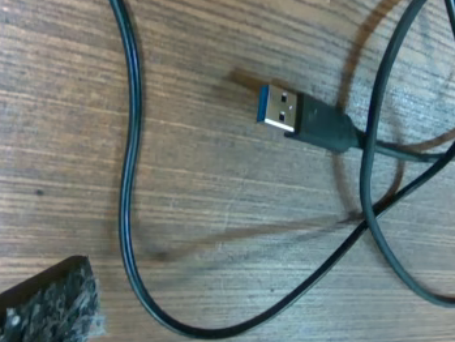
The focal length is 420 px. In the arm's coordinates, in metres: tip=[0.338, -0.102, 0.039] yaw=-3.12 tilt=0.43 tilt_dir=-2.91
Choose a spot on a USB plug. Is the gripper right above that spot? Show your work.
USB plug: pixel (316, 124)
Going straight down, the gripper lands at: (219, 180)
Gap right in the image ≈ 0.032 m
Gap up in the image ≈ 0.017 m
Image right, in the arm's axes = (cos(yaw), sin(yaw)) = (cos(-3.12), sin(-3.12)) = (-1.000, -0.022)
Image up, in the arm's axes = (-sin(yaw), cos(yaw)) = (0.022, -1.000)
Move = gap right × image right + gap up × image up = 0.032 × (-1.000, -0.022) + 0.017 × (0.022, -1.000) = (-0.032, -0.018) m
Target = tip + move = (0.338, -0.102) + (-0.032, -0.018) = (0.306, -0.120) m
Length of the move = √((-0.032)² + (-0.018)²) = 0.037 m
Lined up (within 0.02 m)? 0.037 ≥ 0.02, so no
